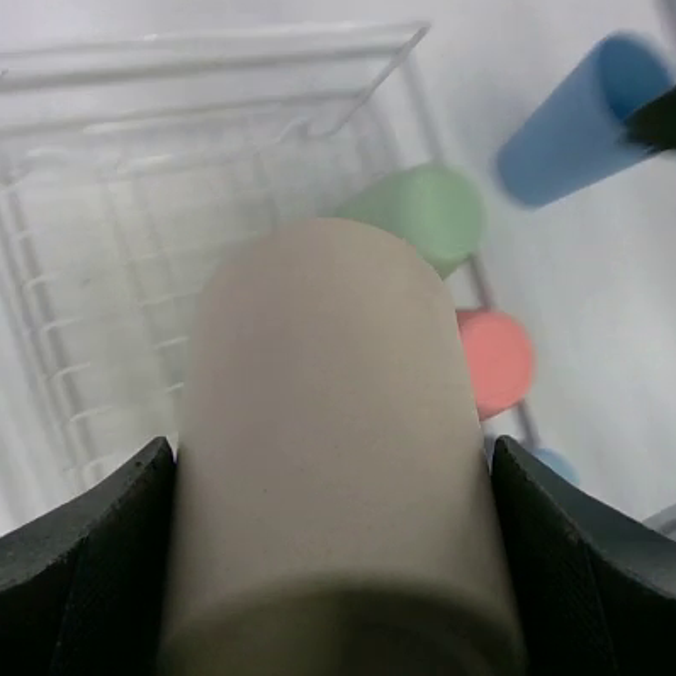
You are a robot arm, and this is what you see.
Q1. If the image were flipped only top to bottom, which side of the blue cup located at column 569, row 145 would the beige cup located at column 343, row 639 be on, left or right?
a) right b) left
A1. b

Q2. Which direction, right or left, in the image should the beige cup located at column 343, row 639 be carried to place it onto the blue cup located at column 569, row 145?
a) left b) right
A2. b

